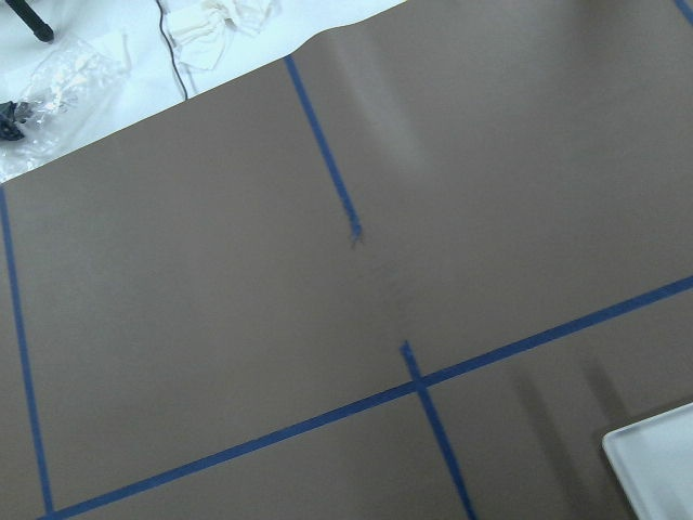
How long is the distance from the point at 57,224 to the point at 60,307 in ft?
0.333

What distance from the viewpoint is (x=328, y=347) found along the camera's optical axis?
494 mm

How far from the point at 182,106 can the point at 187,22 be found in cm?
24.0

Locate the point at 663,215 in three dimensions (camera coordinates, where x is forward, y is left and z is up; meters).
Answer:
(0.463, -0.292, 0.044)

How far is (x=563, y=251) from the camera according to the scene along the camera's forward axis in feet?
1.549

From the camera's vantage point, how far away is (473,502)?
0.433 metres

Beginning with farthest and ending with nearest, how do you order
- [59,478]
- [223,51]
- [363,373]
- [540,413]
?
[223,51] > [59,478] > [363,373] > [540,413]

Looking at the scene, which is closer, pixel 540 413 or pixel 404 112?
pixel 540 413

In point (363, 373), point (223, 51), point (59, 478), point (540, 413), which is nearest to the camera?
point (540, 413)

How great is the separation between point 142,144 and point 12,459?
0.374 meters

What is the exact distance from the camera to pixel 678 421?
41.5 cm

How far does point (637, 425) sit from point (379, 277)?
256 millimetres

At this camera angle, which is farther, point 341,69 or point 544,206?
point 341,69

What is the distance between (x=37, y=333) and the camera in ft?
1.849

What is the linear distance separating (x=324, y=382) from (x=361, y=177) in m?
0.215

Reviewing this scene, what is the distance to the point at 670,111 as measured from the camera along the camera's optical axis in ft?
1.597

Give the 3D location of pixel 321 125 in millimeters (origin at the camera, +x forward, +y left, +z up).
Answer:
(559, 29, 153)

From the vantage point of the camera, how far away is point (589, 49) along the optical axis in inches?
20.48

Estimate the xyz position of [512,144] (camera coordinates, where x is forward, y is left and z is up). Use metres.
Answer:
(0.510, -0.168, 0.120)

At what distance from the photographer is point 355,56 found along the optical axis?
0.573 meters

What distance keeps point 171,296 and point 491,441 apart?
13.86 inches

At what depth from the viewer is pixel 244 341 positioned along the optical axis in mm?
512

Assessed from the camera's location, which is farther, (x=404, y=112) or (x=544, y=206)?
(x=404, y=112)
